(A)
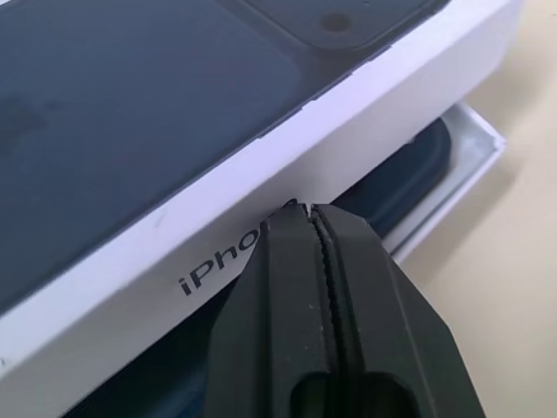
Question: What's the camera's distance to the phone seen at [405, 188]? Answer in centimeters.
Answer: 12.7 cm

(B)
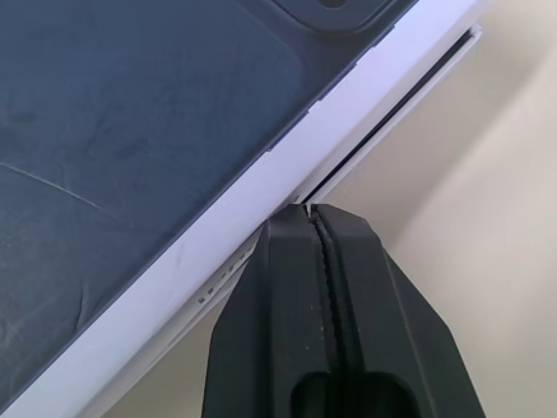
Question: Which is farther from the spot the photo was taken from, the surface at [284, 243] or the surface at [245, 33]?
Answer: the surface at [245, 33]

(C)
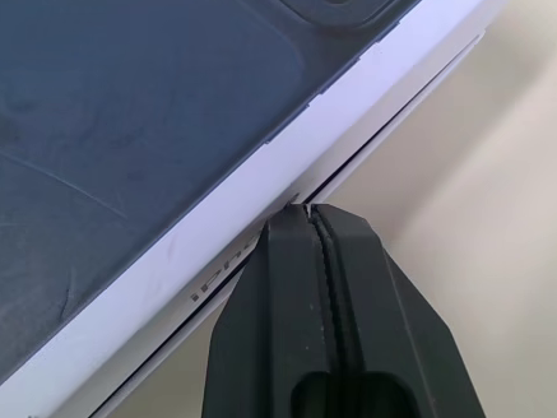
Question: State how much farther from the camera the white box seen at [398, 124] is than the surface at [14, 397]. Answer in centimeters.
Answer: 4.9 cm

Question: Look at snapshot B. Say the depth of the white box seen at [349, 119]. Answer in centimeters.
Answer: 9.2 cm

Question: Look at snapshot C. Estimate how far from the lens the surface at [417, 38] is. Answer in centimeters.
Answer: 9.7 cm

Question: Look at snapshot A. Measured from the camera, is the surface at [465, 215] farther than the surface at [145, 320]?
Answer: yes

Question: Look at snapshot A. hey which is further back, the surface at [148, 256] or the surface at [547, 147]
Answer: the surface at [547, 147]

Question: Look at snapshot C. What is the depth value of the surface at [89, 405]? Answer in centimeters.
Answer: 8.3 cm

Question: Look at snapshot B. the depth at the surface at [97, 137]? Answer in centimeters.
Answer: 9.1 cm

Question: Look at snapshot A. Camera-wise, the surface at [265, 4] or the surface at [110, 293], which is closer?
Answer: the surface at [110, 293]

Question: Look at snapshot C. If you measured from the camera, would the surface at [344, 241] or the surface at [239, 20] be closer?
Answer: the surface at [344, 241]

